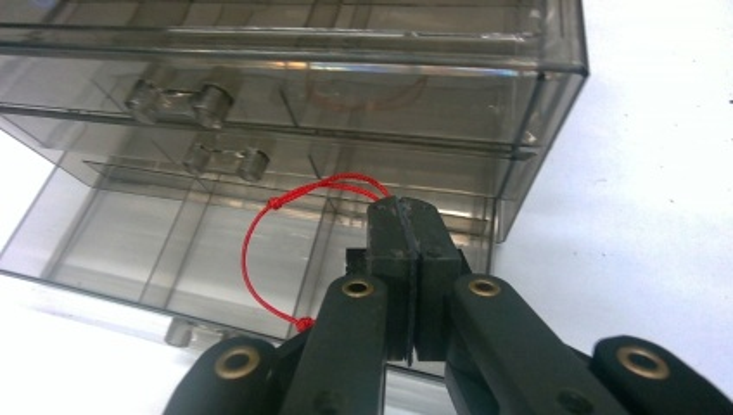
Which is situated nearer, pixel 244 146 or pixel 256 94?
pixel 256 94

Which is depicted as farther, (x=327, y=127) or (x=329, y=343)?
(x=327, y=127)

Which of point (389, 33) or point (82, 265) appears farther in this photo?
point (82, 265)

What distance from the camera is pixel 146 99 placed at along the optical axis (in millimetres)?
124

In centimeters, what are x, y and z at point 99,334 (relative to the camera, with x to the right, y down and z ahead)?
(-12.8, 6.1, 18.0)

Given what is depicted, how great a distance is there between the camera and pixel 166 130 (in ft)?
0.479

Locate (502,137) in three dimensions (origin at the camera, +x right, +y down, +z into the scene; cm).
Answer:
(4.0, -2.1, 11.0)

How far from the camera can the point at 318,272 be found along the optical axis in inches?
7.00

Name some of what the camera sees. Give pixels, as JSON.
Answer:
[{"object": "thin red string", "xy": [274, 204]}]

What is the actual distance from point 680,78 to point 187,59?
24.6 cm

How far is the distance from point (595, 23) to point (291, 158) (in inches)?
8.48

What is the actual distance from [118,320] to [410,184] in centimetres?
15.7

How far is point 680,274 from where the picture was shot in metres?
0.157

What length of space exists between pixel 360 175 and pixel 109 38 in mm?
94

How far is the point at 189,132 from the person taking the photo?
0.143 m

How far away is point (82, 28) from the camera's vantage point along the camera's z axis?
12.2 cm

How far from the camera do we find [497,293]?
7.2 cm

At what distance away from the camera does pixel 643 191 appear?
0.176m
